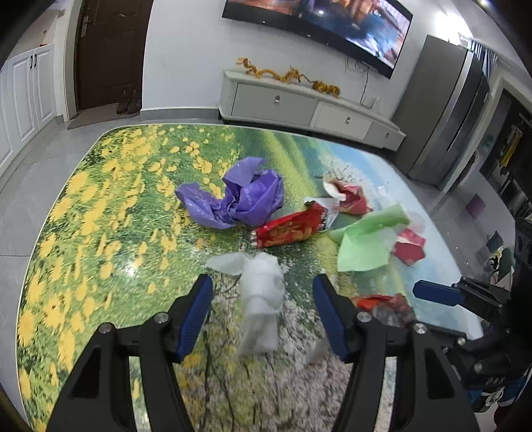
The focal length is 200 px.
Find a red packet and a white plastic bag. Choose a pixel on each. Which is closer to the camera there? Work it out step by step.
Red packet: at (296, 227), depth: about 16.5 cm
White plastic bag: at (261, 287), depth: about 11.4 cm
Comparison: 11.4 < 16.5
Answer: white plastic bag
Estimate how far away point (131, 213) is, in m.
0.161
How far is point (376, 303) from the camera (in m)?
0.132
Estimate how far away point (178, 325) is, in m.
0.070
